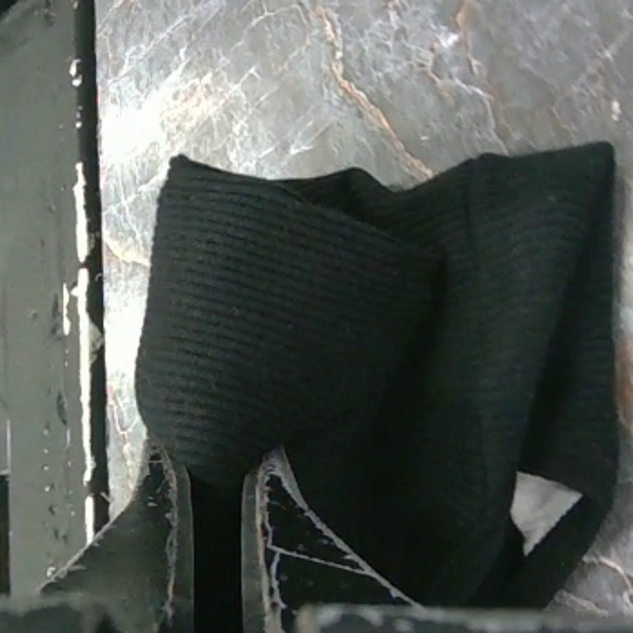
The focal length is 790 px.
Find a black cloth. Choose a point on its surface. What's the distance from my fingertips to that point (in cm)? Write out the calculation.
Where the fingertips would meet: pixel (225, 455), depth ≈ 15.0 cm
Black cloth: pixel (379, 327), depth ≈ 13.9 cm
Ahead = object depth - fingertip depth = 13.9 - 15.0 = -1.1 cm
Right of the fingertips ≈ 2.8 cm
Down from the fingertips ≈ -2.4 cm
Straight-line distance = sqrt(ahead^2 + right^2 + down^2) = sqrt((-1.1)^2 + 2.8^2 + (-2.4)^2) = 3.8 cm
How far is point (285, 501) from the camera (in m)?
0.110
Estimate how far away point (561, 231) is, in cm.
13.4
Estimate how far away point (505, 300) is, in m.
0.139
